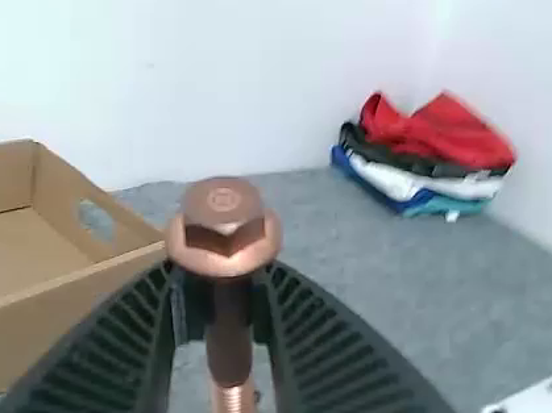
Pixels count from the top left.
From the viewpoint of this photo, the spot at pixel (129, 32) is 57 cm away.
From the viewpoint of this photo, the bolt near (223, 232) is 11 cm away.
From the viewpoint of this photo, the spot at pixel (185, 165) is 69 cm away.
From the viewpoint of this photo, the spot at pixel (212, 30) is 62 cm away.
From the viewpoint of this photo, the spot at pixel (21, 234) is 52 cm away.
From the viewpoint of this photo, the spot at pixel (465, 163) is 72 cm away.
